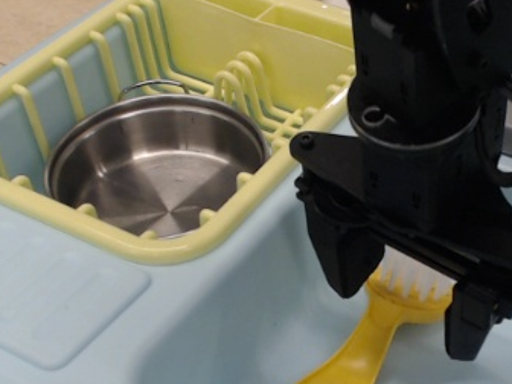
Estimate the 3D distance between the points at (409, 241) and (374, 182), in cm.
3.3
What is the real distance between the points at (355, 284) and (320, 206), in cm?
5.0
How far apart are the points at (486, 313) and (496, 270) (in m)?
0.01
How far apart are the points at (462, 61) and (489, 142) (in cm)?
6.8
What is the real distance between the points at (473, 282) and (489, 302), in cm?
0.9
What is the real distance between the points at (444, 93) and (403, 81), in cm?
1.3
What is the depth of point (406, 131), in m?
0.26
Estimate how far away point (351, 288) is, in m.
0.36
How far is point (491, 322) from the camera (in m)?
0.31
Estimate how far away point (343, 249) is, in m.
0.34
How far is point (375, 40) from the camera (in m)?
0.25
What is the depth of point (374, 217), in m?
0.33
